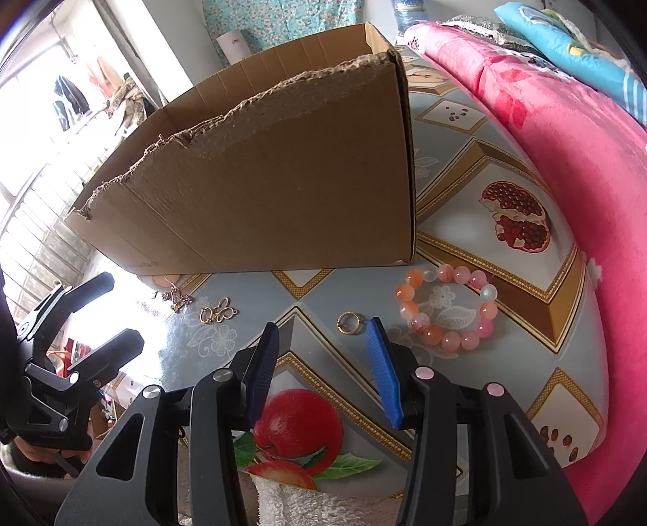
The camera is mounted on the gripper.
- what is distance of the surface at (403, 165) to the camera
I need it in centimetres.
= 8.1
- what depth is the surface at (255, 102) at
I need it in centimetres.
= 6.5
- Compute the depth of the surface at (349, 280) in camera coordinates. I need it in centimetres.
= 14.7
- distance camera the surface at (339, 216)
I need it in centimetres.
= 11.0
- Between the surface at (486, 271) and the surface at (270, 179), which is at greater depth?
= surface at (486, 271)
